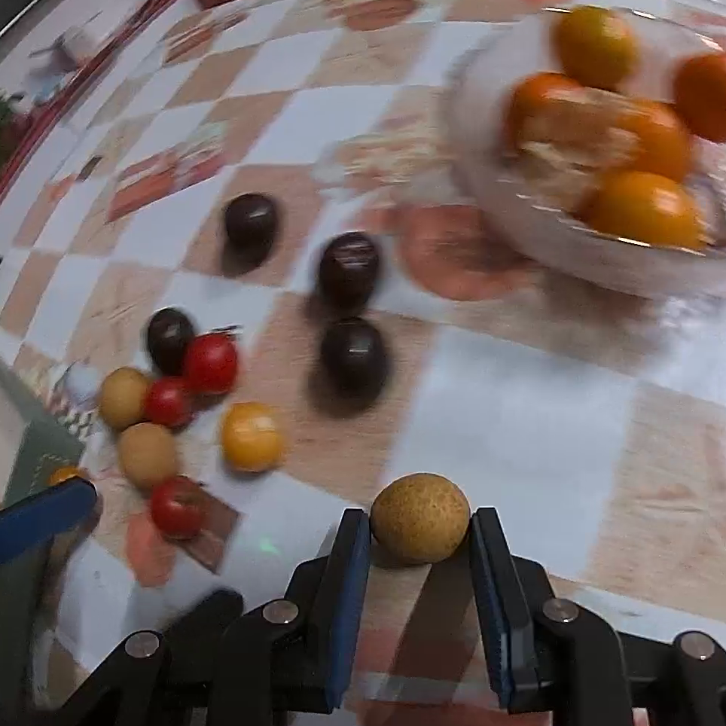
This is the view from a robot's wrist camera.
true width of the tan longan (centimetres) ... 2.6
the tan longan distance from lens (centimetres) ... 11.3
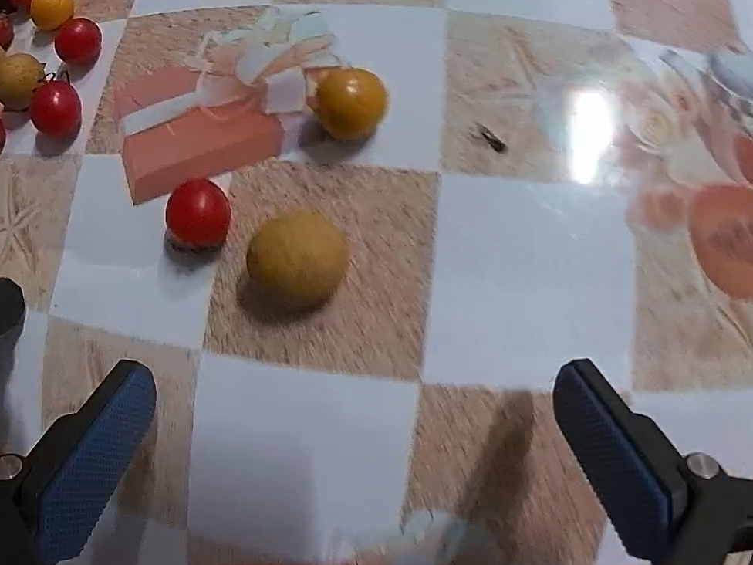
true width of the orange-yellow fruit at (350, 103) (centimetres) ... 2.4
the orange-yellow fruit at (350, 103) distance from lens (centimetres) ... 13.4
